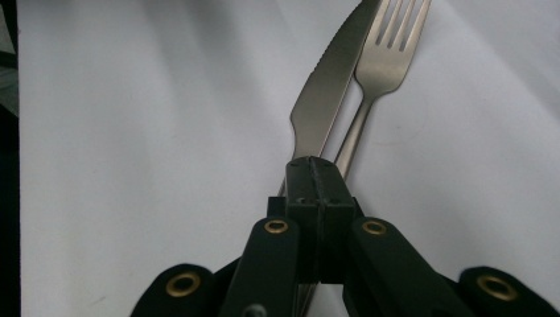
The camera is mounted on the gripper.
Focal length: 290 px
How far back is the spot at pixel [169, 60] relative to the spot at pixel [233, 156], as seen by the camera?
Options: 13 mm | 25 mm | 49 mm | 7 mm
25 mm
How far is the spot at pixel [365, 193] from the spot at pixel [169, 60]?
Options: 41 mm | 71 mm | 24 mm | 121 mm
121 mm
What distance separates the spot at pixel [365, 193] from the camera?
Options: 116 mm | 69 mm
116 mm
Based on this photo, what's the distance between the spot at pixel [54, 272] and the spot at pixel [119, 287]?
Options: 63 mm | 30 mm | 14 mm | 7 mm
30 mm
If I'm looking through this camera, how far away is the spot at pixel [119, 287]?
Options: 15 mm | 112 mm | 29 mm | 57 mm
112 mm
